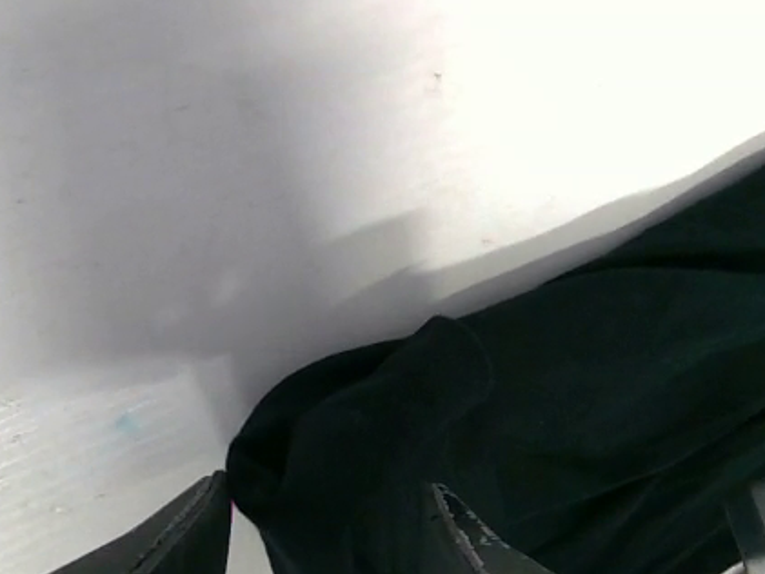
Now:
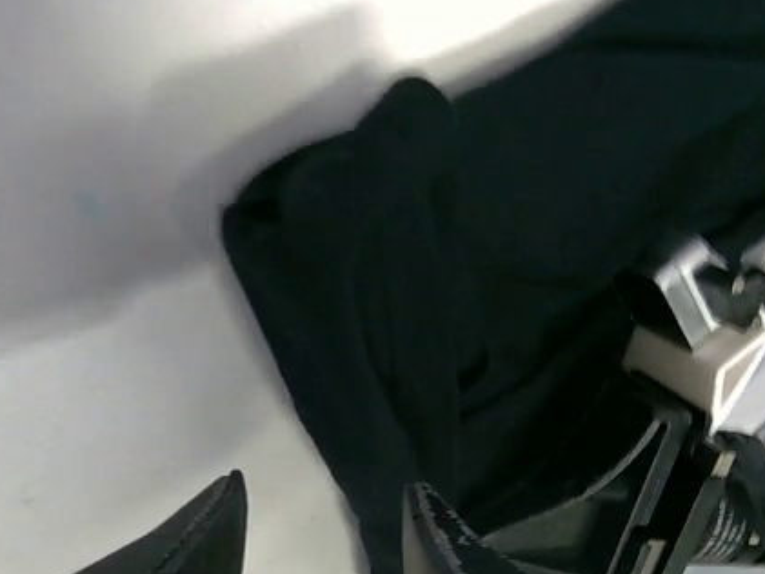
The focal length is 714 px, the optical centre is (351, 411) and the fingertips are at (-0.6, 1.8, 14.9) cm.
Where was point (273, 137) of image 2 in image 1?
[306, 348]
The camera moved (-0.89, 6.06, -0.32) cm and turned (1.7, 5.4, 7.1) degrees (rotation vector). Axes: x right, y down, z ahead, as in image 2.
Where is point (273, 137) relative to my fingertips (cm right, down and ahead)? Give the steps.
In image 1: (306, 348)
Lens distortion: small
Corrected for the turn = (306, 348) rotated by (-1.7, -5.4, -7.1) degrees = (232, 379)
Parallax in y = 379 - 137 = 242 px
Pixels from centre = 379 - 411 = -32 px
Depth = (focal length · move down - pixels from centre · move ahead) / parallax = (714 · 6.06 - (-32) · (-0.32)) / 242 = (4326.84 - 10.24) / 242 = 4316.6 / 242 = 17.8 cm
Right of the camera = (x - centre x) · depth / focal length = (273 - 351) · 17.8 / 714 = -1.9 cm
Down from the camera = (y - centre y) · depth / focal length = (137 - 411) · 17.8 / 714 = -6.8 cm
From the fingertips = (right, down, depth) - fingertips = (-1.9, -6.8, 17.8) - (-0.6, 1.8, 14.9) = (-1.3, -8.6, 2.9) cm
Between the fingers? no
